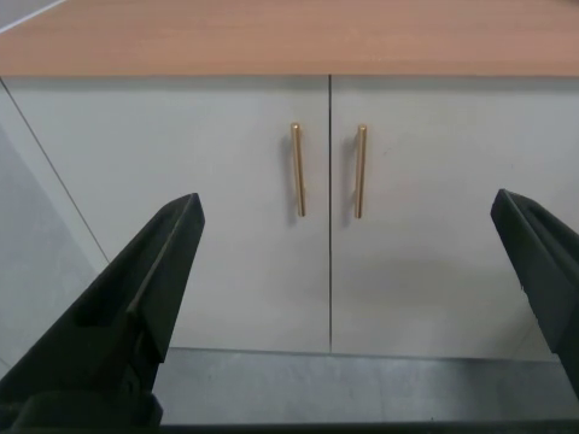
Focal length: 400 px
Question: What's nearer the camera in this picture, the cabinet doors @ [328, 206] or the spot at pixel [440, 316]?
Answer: cabinet doors @ [328, 206]

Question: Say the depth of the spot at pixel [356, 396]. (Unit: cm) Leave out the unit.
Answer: 97.9

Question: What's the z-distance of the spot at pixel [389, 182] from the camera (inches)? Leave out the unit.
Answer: 22.3

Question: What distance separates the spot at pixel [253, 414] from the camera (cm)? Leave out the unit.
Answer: 95.7

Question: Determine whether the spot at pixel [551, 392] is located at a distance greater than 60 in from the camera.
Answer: no

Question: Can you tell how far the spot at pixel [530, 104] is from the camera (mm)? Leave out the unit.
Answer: 459

